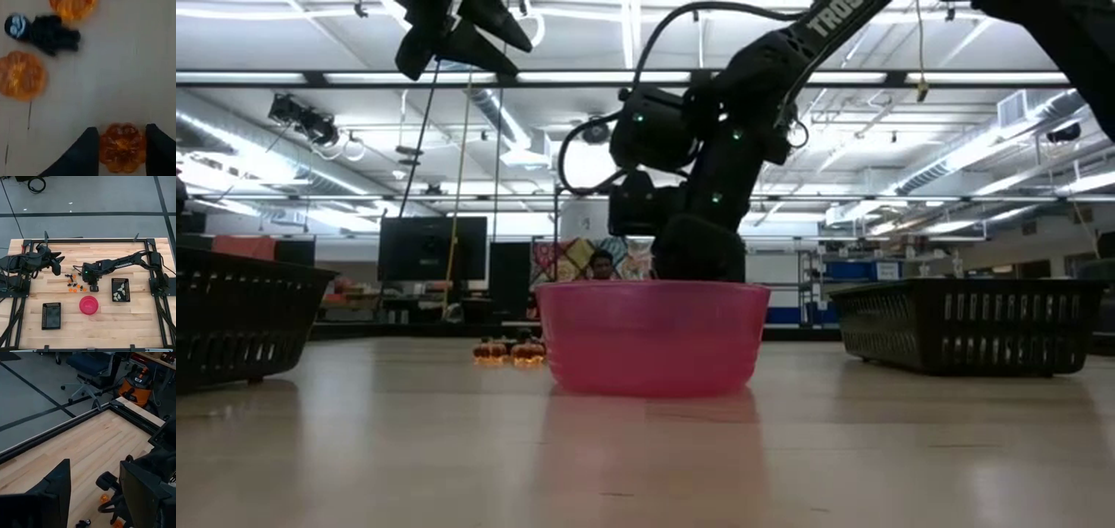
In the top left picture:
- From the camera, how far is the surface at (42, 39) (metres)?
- Its depth is about 0.109 m.
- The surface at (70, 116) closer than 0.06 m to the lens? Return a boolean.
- false
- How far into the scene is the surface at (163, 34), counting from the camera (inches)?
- Roughly 4.4 in.
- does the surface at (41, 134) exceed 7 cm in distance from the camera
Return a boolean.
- true
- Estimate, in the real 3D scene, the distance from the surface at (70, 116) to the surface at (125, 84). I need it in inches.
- The distance is about 1.2 in.
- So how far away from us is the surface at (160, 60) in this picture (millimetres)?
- About 111 mm.
